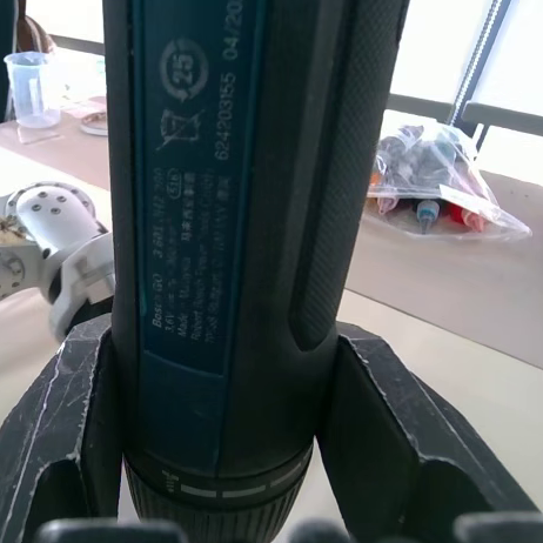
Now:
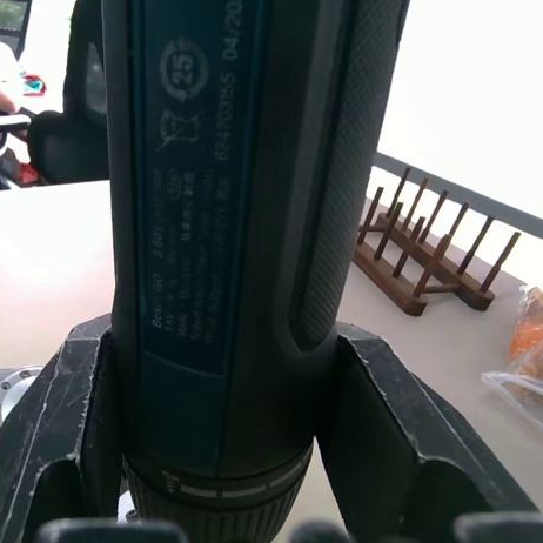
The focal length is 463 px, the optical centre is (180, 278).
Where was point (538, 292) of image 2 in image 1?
hidden
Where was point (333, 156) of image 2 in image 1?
on the gripper
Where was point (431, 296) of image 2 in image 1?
hidden
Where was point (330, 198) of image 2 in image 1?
on the gripper
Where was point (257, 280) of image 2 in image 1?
on the gripper
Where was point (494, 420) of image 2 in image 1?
hidden
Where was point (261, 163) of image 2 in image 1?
on the gripper
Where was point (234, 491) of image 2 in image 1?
on the gripper
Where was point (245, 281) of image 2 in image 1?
on the gripper
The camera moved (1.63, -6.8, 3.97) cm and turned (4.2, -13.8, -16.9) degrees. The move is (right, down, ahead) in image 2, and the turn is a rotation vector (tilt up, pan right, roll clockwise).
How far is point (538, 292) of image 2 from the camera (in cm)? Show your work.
In image 1: hidden, so can't triangulate
Depth by eye ≈ 51.3 cm
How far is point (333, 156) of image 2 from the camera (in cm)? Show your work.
In image 1: it moves with the camera, so can't triangulate
Depth by eye ≈ 5.6 cm
